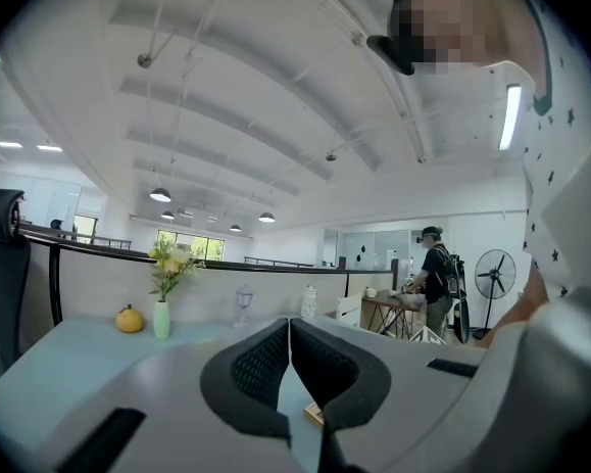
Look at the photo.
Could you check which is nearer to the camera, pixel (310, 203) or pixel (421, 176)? Looks like pixel (421, 176).
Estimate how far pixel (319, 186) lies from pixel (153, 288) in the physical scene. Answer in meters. Approximately 5.14 m.
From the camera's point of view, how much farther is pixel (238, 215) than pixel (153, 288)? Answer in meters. By about 5.43 m.
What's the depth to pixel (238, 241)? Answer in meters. I'd say 5.31 m.
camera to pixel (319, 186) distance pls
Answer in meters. I'd estimate 5.02 m.
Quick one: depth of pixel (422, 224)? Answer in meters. The camera is 3.70 m from pixel (422, 224).
